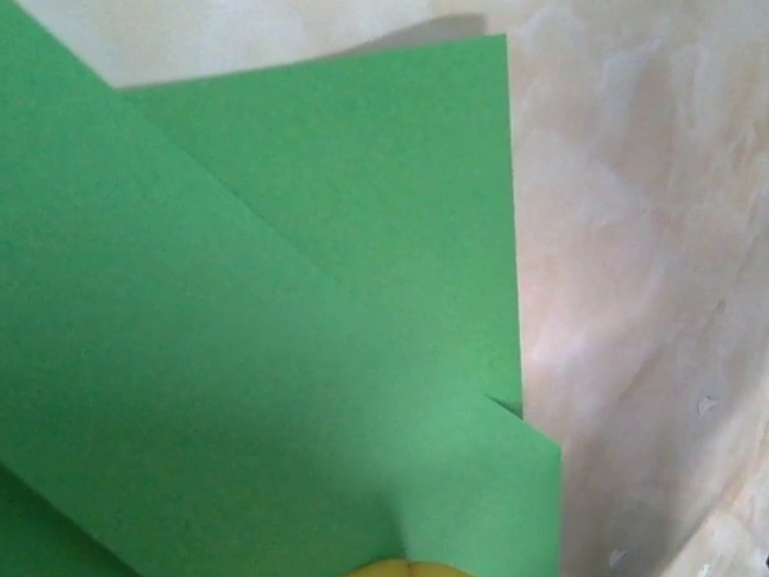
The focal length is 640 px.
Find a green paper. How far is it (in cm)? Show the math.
Location: (111, 326)
Opposite edges: (48, 503), (271, 229)
Apparent span = sqrt((271 - 48)^2 + (503 - 229)^2) = 353 px
Real span ≈ 3.2 cm
Distance from the camera = focal length * real span / apparent span = 640 * 3.2 / 353 = 5.8 cm
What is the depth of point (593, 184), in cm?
10.9
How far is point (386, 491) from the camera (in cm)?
8.4
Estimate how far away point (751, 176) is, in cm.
16.4
